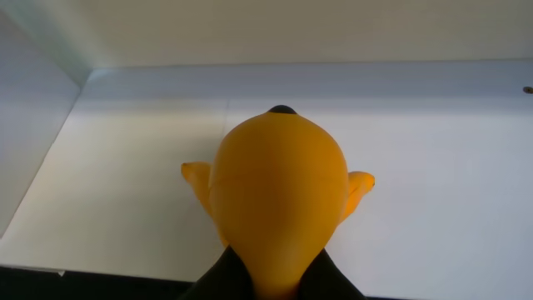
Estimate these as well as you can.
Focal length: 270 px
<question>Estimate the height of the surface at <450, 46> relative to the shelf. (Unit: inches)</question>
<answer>It's 0.7 inches up.</answer>
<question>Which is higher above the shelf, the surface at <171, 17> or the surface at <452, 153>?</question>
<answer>The surface at <171, 17> is higher.</answer>
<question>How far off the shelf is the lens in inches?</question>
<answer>It's 7.5 inches up.</answer>
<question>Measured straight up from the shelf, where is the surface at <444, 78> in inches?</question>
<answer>It's 0.0 inches up.</answer>
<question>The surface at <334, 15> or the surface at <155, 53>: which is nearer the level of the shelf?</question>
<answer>The surface at <155, 53> is lower.</answer>
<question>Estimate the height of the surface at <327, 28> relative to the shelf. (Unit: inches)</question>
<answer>It's 1.6 inches up.</answer>
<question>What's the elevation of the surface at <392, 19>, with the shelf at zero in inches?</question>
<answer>It's 1.8 inches up.</answer>
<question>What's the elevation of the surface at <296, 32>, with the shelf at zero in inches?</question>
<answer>It's 1.4 inches up.</answer>
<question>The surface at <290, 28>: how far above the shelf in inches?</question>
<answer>It's 1.6 inches up.</answer>
